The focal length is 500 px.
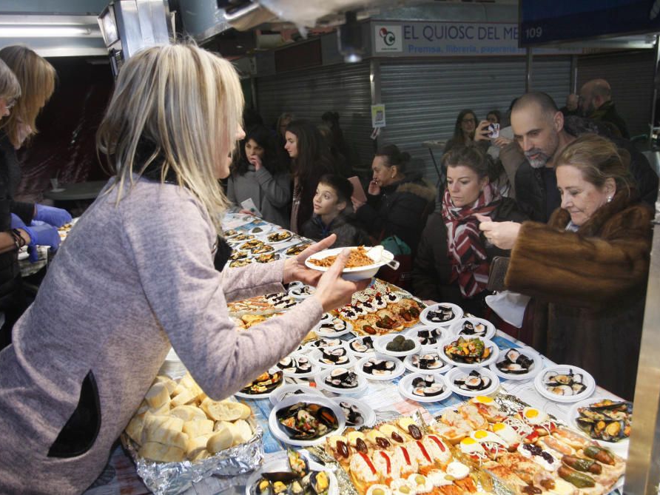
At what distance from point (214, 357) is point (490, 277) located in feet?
7.52

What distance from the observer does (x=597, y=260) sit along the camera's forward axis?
2.35 meters

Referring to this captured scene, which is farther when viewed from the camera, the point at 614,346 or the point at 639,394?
the point at 614,346

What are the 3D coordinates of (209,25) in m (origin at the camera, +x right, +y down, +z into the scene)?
(-0.95, -1.75, 3.93)

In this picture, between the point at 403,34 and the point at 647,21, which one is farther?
the point at 403,34

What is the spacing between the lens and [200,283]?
3.59ft

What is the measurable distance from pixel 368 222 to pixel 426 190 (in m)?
0.66

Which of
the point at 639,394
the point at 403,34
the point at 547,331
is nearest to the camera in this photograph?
the point at 639,394

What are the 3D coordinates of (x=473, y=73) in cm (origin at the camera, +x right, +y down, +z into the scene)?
(101, -123, 349)

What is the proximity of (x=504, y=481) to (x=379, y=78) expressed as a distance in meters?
3.09

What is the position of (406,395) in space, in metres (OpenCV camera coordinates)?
(0.28, 0.55, 1.83)

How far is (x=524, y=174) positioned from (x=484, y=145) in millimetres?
446

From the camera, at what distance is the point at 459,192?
10.5ft

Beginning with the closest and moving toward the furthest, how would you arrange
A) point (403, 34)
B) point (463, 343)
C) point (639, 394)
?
point (639, 394)
point (463, 343)
point (403, 34)

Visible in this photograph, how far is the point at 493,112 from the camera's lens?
314 cm

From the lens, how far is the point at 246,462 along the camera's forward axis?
144 cm

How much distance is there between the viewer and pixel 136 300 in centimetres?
117

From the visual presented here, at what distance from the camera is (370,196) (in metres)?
4.10

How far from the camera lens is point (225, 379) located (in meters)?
1.13

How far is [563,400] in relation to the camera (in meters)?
1.73

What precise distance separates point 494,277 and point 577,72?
1.24 metres

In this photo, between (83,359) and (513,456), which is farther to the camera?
(513,456)

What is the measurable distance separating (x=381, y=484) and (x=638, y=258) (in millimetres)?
1646
